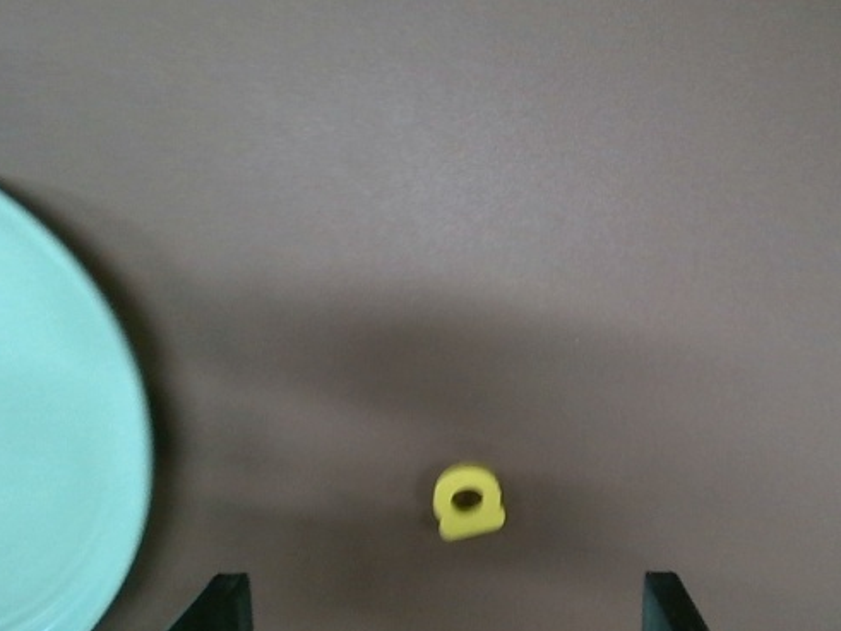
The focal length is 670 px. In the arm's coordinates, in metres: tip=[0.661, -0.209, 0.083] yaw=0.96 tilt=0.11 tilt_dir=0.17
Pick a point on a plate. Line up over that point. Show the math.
Plate: pixel (45, 465)
Going straight down, the gripper lands at: (445, 461)
Error right in the picture ≈ -0.142 m
Error up in the picture ≈ 0.007 m
Picture right, in the arm's axes = (cos(yaw), sin(yaw)) = (cos(0.96), sin(0.96)) = (0.574, 0.819)
Picture up, in the arm's axes = (-sin(yaw), cos(yaw)) = (-0.819, 0.574)
Move = error right · picture right + error up · picture up = -0.142 · (0.574, 0.819) + 0.007 · (-0.819, 0.574) = (-0.087, -0.112) m
New position = tip + move = (0.661, -0.209) + (-0.087, -0.112) = (0.574, -0.321) m
Distance to move = √((-0.087)² + (-0.112)²) = 0.142 m
Lined up to begin with (within 0.02 m)? 0.142 ≥ 0.02, so no
